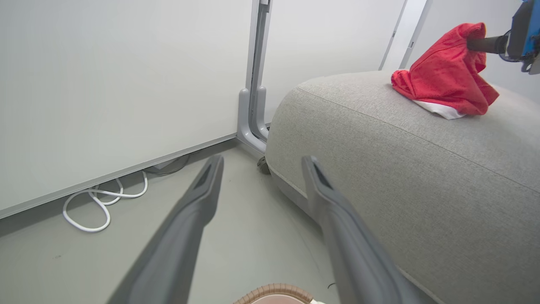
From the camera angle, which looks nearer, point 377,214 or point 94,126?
point 377,214

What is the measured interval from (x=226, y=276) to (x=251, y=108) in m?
0.533

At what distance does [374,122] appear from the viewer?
34.2 cm

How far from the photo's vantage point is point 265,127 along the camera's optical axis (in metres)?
0.810

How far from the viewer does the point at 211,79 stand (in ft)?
1.909

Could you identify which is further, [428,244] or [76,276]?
[76,276]

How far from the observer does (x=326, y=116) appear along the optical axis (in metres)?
0.393

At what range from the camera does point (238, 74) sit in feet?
2.098

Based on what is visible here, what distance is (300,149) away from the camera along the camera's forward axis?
0.448 meters

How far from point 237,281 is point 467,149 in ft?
1.485

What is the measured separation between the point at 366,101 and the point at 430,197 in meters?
0.184

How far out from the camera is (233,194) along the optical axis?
2.019 feet

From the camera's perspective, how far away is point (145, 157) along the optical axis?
55.6 centimetres

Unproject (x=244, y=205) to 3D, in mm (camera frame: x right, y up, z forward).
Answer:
(-70, -149, 589)

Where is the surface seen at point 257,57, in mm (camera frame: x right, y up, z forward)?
(-39, 306, 663)

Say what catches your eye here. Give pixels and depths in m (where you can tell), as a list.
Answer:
- white cable [95,203]
- white panel [332,39]: 0.871 m
- grey post [253,105]: 0.757 m

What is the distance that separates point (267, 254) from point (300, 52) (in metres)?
0.697

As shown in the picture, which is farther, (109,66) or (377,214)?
(109,66)
